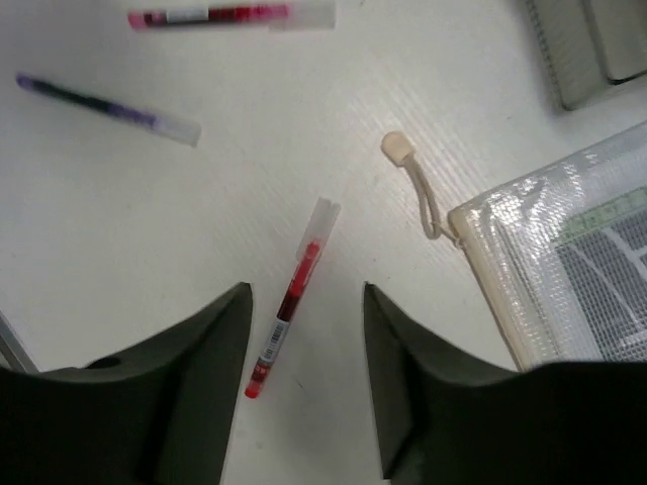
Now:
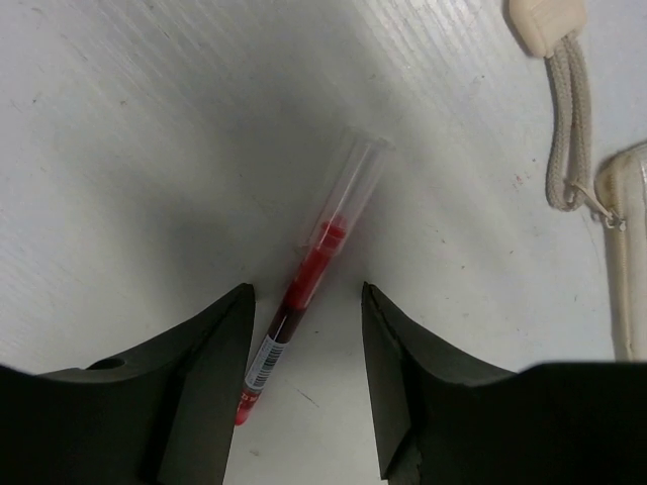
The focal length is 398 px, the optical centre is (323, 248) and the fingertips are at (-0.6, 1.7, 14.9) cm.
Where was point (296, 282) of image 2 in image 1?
[294, 278]
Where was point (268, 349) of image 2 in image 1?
[275, 325]
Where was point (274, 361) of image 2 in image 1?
[278, 335]
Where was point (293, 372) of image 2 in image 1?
[290, 355]
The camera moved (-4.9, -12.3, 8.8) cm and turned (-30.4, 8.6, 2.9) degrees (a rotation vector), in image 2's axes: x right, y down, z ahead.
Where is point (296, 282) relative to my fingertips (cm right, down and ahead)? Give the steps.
In image 1: (294, 278)
Lens distortion: small
With the camera's turn undone = (294, 278) rotated by (30.4, -8.6, -2.9) degrees = (220, 54)
Shift in y = 54 - 282 = -228 px
Pixels from centre = 54 - 248 = -194 px
Depth = (focal length * move down - pixels from centre * move ahead) / shift = (398 * (-12.3) - (-194) * 8.8) / (-228) = (-4895.4 - (-1707.2)) / (-228) = -3188.2 / (-228) = 14.0 cm
Right of the camera = (x - centre x) * depth / focal length = (296 - 323) * 14.0 / 398 = -0.9 cm
Down from the camera = (y - centre y) * depth / focal length = (282 - 248) * 14.0 / 398 = 1.2 cm
Offset = (right, down, depth) - fingertips = (-0.9, 1.2, 14.0) - (-0.6, 1.7, 14.9) = (-0.3, -0.5, -0.9) cm
Between the fingers? maybe
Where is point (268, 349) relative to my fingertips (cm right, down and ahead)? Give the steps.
In image 1: (275, 325)
Lens distortion: small
With the camera's turn undone = (275, 325) rotated by (30.4, -8.6, -2.9) degrees = (207, 110)
Shift in y = 110 - 349 = -239 px
Pixels from centre = 110 - 248 = -138 px
Depth = (focal length * move down - pixels from centre * move ahead) / shift = (398 * (-12.3) - (-138) * 8.8) / (-239) = (-4895.4 - (-1214.4)) / (-239) = -3681 / (-239) = 15.4 cm
Right of the camera = (x - centre x) * depth / focal length = (268 - 323) * 15.4 / 398 = -2.1 cm
Down from the camera = (y - centre y) * depth / focal length = (349 - 248) * 15.4 / 398 = 3.9 cm
Offset = (right, down, depth) - fingertips = (-2.1, 3.9, 15.4) - (-0.6, 1.7, 14.9) = (-1.5, 2.2, 0.5) cm
Between the fingers? maybe
